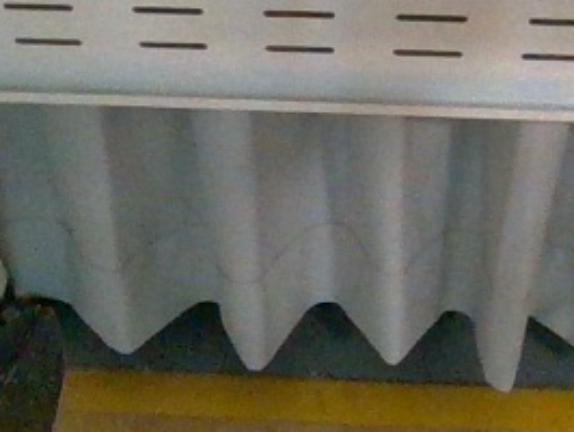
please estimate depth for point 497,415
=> Approximately 32.7 inches.
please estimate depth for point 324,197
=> Approximately 29.5 inches.
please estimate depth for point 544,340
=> Approximately 33.5 inches.
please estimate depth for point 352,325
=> Approximately 33.6 inches.
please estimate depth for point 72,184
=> Approximately 28.5 inches.
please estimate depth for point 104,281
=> Approximately 30.6 inches.
